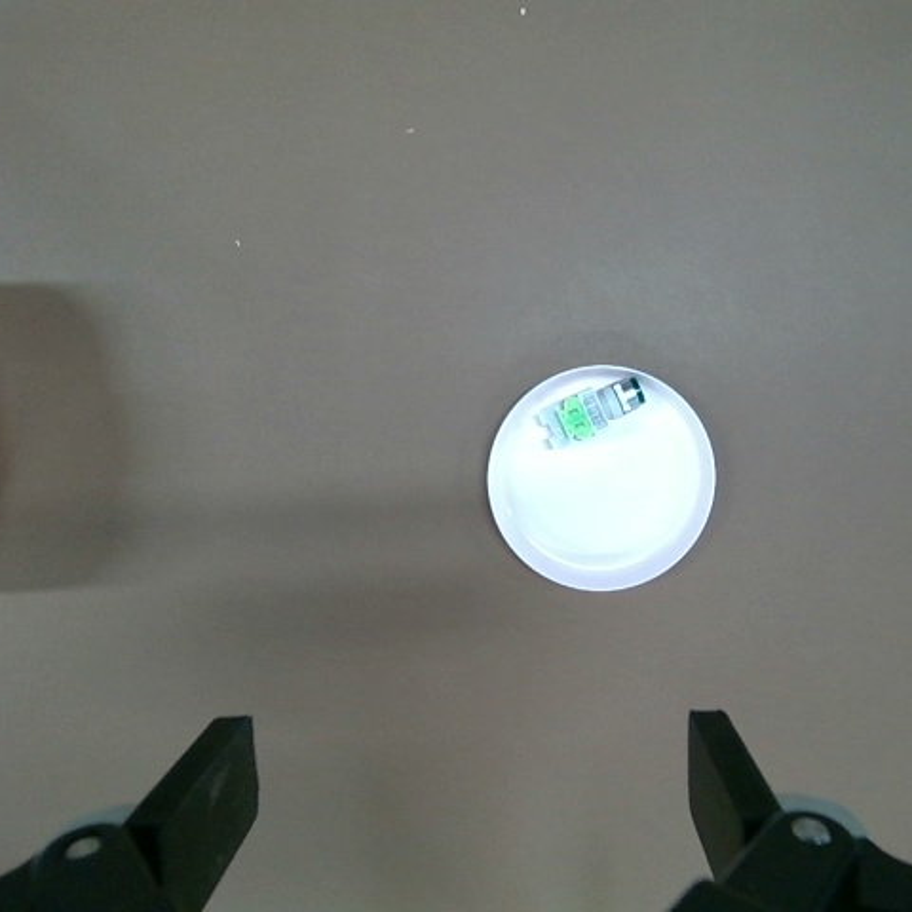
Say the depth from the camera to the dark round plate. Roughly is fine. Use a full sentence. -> I can't answer that: there isn't a dark round plate in the photo.
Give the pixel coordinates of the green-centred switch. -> <588, 415>
